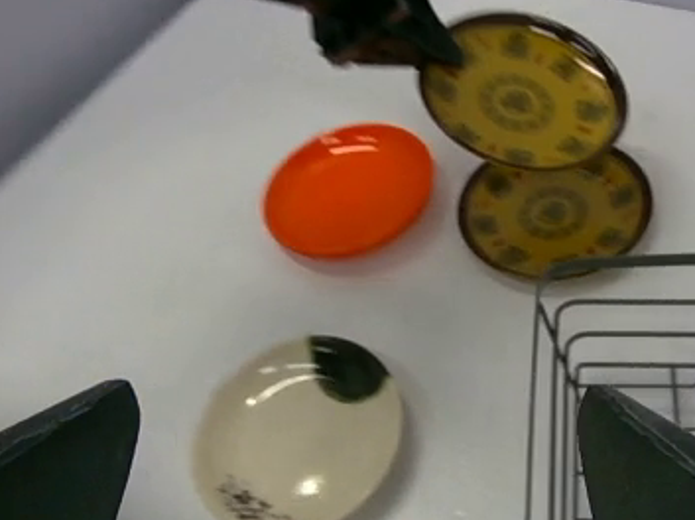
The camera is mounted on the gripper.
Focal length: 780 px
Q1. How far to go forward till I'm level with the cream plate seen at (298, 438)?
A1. About 19.8 cm.

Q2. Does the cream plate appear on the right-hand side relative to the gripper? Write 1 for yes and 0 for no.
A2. 0

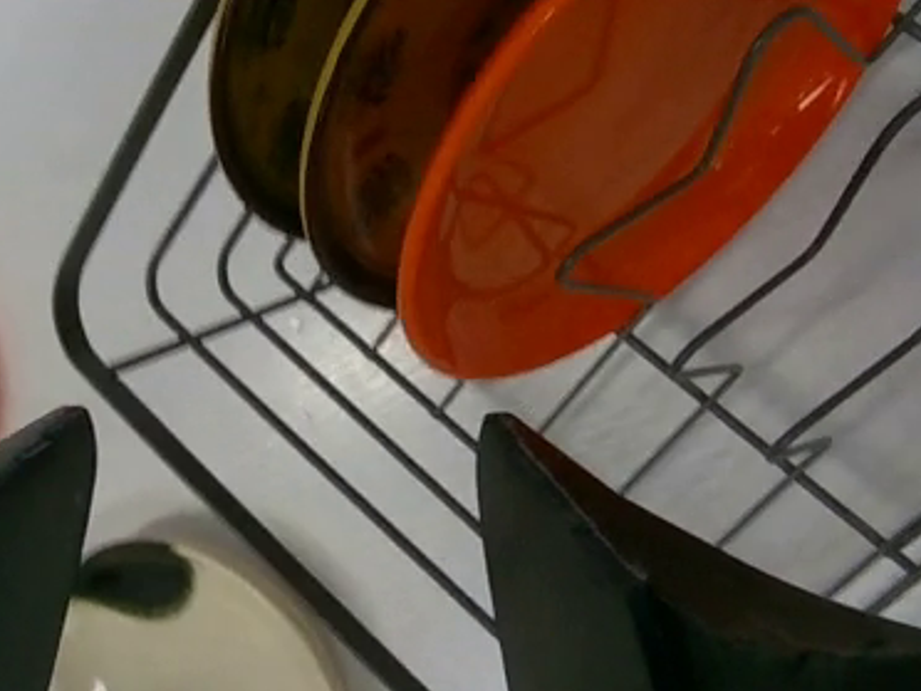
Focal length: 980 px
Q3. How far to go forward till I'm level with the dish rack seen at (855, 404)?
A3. About 8.1 cm.

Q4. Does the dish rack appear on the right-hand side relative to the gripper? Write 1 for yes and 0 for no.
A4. 1

